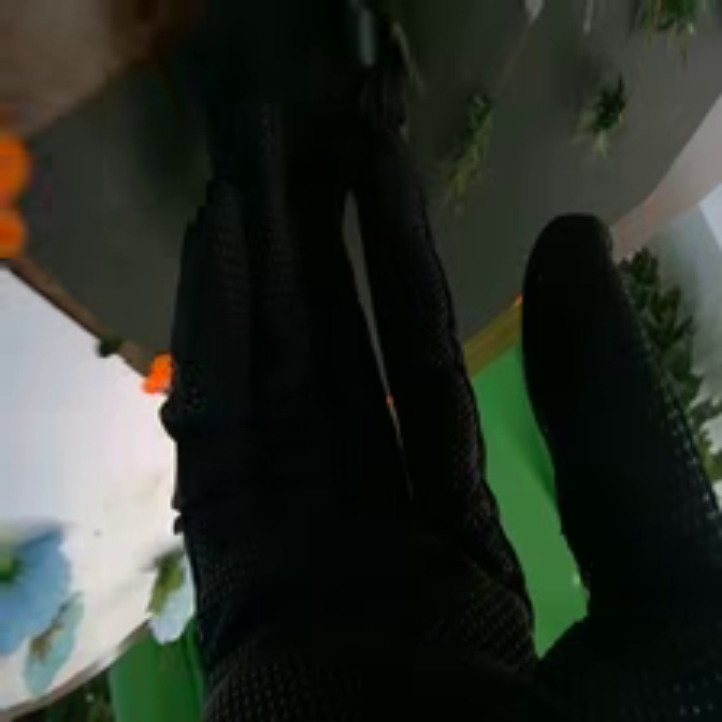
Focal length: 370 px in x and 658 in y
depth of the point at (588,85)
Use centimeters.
19 centimeters.
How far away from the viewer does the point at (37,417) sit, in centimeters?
15 centimeters.
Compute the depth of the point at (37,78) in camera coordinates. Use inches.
3 inches.
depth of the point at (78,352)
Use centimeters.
14 centimeters.
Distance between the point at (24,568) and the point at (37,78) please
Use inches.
7 inches.
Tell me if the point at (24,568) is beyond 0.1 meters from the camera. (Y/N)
Y.
